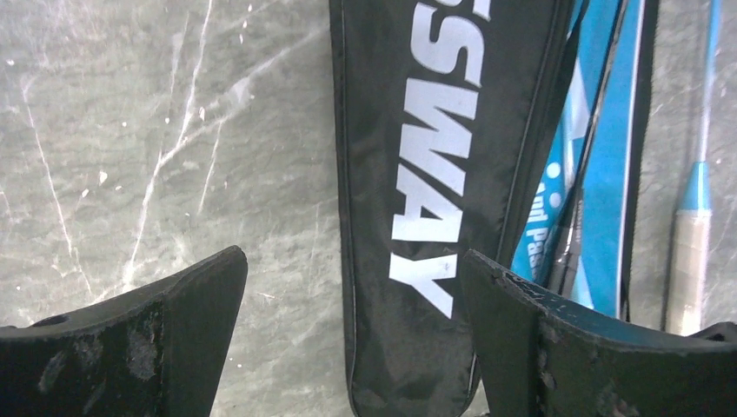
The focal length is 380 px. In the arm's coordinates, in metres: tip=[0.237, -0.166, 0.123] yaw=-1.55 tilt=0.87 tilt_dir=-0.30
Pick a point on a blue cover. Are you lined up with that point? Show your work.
Blue cover: pixel (607, 177)
Spot straight below the gripper: (301, 224)
Offset right in the picture ~ 0.253 m
Offset up in the picture ~ 0.035 m
Picture right, in the arm's axes = (cos(yaw), sin(yaw)) = (cos(-1.55), sin(-1.55)) = (0.021, -1.000)
Picture up, in the arm's axes = (-sin(yaw), cos(yaw)) = (1.000, 0.021)
Move = offset right * picture right + offset up * picture up = 0.253 * (0.021, -1.000) + 0.035 * (1.000, 0.021) = (0.040, -0.252) m
New position = tip + move = (0.237, -0.166) + (0.040, -0.252) = (0.277, -0.418) m
Length of the move = sqrt(0.040**2 + (-0.252)**2) = 0.255 m
Lined up (within 0.02 m)? 0.255 >= 0.02, so no
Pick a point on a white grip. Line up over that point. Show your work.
White grip: pixel (689, 260)
Spot straight below the gripper: (301, 224)
Offset right in the picture ~ 0.356 m
Offset up in the picture ~ -0.040 m
Picture right, in the arm's axes = (cos(yaw), sin(yaw)) = (cos(-1.55), sin(-1.55)) = (0.021, -1.000)
Picture up, in the arm's axes = (-sin(yaw), cos(yaw)) = (1.000, 0.021)
Move = offset right * picture right + offset up * picture up = 0.356 * (0.021, -1.000) + (-0.040) * (1.000, 0.021) = (-0.033, -0.357) m
New position = tip + move = (0.237, -0.166) + (-0.033, -0.357) = (0.204, -0.523) m
Length of the move = sqrt((-0.033)**2 + (-0.357)**2) = 0.359 m
Lined up already (within 0.02 m)? 0.359 >= 0.02, so no
